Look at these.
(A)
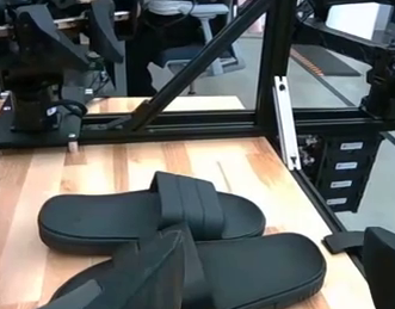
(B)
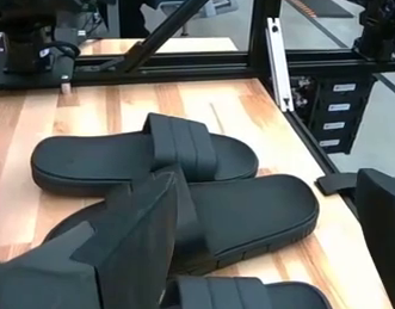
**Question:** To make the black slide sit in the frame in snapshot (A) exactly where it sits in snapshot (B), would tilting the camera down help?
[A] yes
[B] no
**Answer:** A

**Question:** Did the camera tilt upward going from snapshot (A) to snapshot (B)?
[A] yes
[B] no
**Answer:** B

